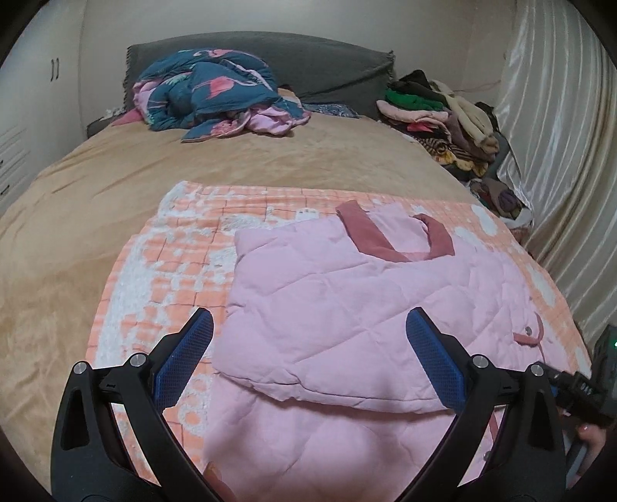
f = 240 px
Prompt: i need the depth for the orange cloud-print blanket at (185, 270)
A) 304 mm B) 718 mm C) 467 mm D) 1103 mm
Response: A)

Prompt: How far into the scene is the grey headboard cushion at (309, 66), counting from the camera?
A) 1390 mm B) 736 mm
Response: A)

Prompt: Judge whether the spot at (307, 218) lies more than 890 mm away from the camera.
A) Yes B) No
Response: B)

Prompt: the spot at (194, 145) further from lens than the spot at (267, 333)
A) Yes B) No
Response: A)

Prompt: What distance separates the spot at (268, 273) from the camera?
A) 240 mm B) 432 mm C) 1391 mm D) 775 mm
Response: A)

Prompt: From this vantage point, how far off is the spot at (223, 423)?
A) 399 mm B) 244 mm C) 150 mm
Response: C)

